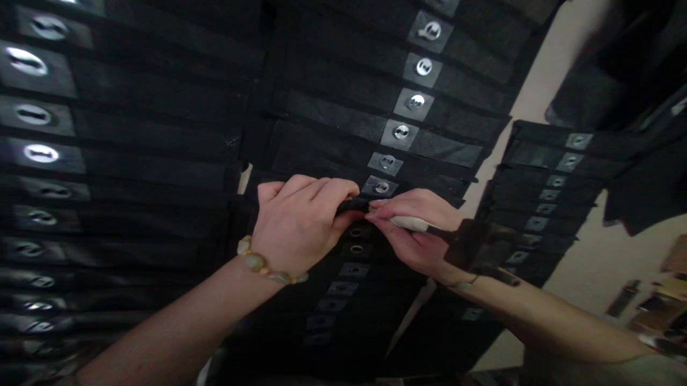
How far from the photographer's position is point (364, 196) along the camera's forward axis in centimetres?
20.3

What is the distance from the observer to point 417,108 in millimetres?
182

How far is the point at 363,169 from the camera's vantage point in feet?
0.64

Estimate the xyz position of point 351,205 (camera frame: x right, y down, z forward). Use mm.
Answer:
(19, 19, 200)

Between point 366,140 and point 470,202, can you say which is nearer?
point 366,140

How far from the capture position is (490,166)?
234mm

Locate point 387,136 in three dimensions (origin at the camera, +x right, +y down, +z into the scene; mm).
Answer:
(56, -82, 184)

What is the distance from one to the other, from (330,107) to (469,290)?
0.26m

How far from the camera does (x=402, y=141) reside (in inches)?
7.49

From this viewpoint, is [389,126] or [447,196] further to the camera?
[447,196]

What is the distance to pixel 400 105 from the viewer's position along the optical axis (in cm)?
17.8

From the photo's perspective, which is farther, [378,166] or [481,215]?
[481,215]

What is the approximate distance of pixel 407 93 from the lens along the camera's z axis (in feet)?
0.57

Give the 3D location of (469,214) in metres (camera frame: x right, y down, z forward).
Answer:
(0.196, 0.041, 0.250)

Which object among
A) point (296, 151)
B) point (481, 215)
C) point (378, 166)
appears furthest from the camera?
point (481, 215)

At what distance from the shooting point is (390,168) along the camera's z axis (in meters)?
0.20

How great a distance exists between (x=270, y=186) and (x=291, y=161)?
0.04 m

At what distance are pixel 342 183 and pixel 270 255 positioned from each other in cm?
9.7

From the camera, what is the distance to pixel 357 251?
22.2 cm

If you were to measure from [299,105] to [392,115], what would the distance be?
0.315 feet

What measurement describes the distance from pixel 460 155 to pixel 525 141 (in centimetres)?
10.8

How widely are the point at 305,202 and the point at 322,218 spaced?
0.072 ft

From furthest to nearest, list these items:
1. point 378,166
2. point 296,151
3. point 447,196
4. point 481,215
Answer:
point 481,215 → point 447,196 → point 378,166 → point 296,151
